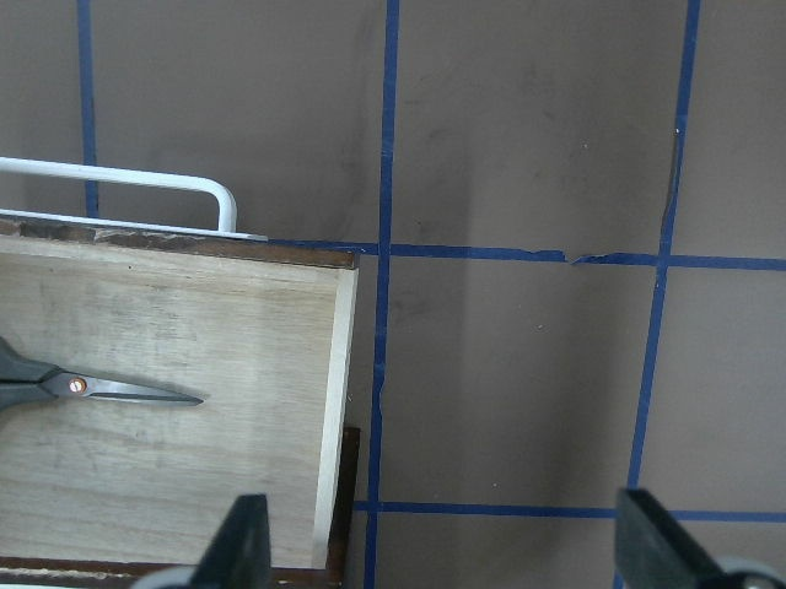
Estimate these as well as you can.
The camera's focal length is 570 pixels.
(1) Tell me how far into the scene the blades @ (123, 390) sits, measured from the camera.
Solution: About 36.9 centimetres
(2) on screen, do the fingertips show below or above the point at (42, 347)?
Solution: Below
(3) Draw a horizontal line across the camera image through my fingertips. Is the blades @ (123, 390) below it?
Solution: No
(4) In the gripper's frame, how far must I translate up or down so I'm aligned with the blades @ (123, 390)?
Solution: 2.3 centimetres down
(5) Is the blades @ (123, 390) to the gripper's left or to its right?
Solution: Left
